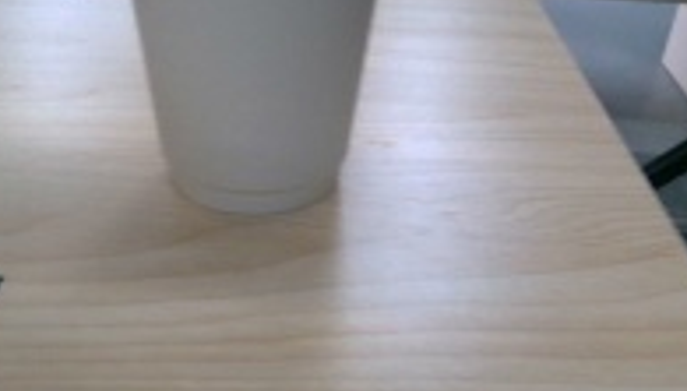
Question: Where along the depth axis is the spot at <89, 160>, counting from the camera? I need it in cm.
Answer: Estimated at 27.0 centimetres.

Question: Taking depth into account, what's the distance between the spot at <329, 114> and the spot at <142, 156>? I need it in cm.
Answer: Somewhere around 7.9 centimetres.

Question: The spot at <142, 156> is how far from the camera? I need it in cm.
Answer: 27.4 centimetres from the camera.

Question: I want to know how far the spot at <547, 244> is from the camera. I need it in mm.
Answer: The camera is 240 millimetres from the spot at <547, 244>.

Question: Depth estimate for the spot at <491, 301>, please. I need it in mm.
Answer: About 214 millimetres from the camera.

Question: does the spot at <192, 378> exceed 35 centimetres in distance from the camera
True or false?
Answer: false

